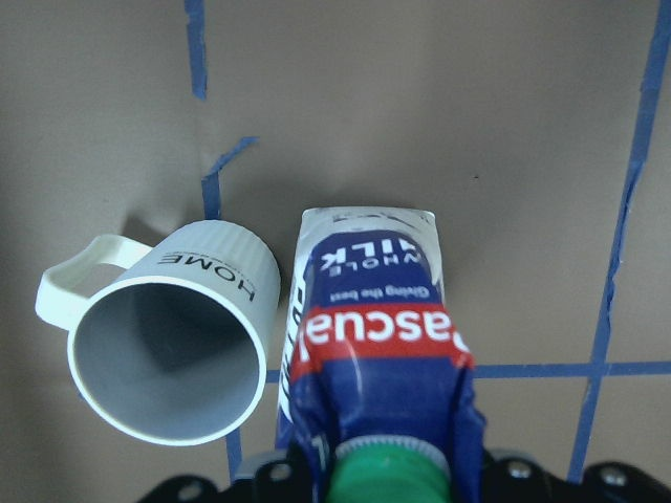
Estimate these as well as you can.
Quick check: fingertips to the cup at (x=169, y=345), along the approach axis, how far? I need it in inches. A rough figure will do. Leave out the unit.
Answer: 4
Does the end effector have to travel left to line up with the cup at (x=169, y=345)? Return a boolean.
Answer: true
